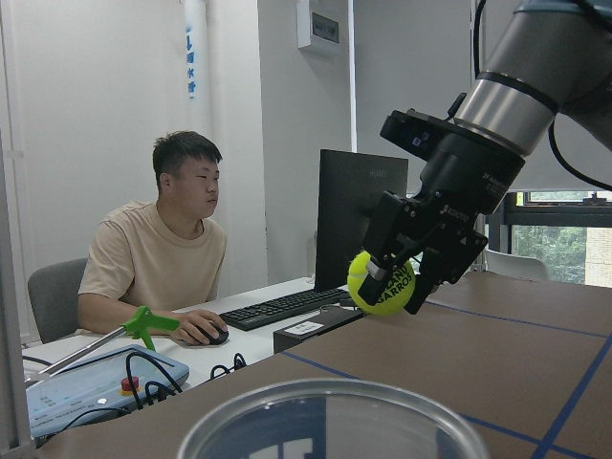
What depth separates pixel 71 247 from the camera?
226.8 cm

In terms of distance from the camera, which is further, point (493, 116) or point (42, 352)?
point (42, 352)

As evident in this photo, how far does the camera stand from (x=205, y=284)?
1.477 m

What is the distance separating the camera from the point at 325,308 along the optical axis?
115.6 cm

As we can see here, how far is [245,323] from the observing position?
1158 millimetres

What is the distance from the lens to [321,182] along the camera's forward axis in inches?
37.34

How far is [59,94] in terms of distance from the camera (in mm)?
2189

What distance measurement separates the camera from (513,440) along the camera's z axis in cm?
46.7

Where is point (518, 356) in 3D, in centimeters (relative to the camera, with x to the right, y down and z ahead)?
(32.9, 19.3, 68.5)

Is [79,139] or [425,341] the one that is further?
[79,139]

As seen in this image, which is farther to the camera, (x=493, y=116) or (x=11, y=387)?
(x=11, y=387)

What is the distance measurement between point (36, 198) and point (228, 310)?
1.388 m

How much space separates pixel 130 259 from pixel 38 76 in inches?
55.03

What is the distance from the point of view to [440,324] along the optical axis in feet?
2.756

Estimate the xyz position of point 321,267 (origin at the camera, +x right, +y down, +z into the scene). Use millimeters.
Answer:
(35, 79, 972)

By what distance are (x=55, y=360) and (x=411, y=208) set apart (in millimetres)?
968

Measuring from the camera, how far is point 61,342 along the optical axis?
1.102 meters

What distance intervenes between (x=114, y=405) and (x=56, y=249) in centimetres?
178.5

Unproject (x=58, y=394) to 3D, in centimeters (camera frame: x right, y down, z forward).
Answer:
(-42.4, 28.0, 75.9)

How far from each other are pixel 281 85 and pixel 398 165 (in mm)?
1310

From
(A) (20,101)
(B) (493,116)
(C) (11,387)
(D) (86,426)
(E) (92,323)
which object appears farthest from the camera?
(A) (20,101)

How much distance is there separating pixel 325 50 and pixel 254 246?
1214mm

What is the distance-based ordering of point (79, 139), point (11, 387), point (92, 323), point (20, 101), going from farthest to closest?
point (79, 139), point (20, 101), point (92, 323), point (11, 387)
